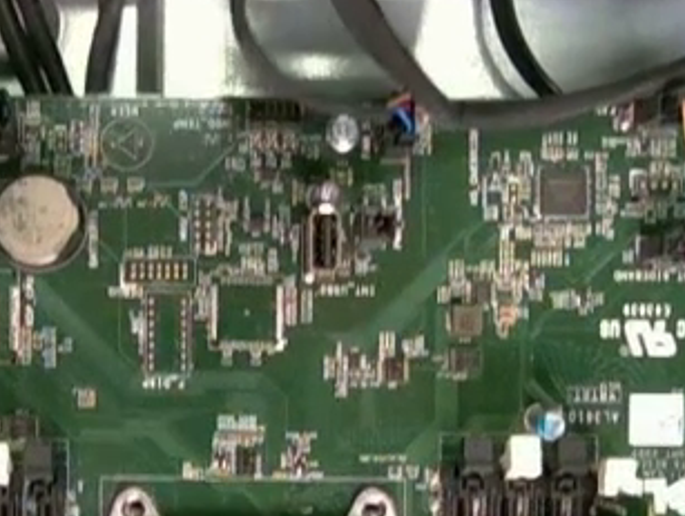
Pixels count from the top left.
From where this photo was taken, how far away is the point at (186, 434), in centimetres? 20.0 centimetres
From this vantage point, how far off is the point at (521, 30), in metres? 0.226 metres
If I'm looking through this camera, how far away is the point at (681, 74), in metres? 0.214 metres
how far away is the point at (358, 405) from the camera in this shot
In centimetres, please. 20.7 centimetres
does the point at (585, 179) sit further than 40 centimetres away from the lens No
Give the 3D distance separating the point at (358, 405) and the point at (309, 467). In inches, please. 0.7 inches
